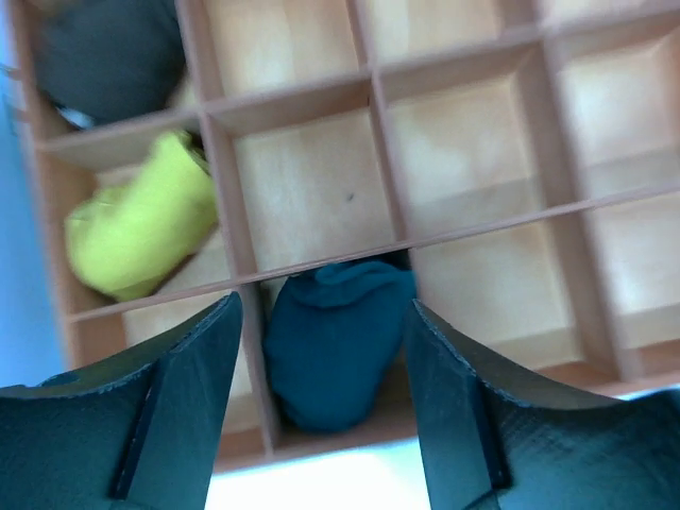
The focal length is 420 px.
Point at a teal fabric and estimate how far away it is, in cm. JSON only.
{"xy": [334, 335], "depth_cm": 19.5}
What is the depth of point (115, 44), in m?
0.20
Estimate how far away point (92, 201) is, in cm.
22.0
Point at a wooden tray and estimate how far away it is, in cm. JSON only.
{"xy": [487, 140], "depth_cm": 23.7}
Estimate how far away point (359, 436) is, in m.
0.19
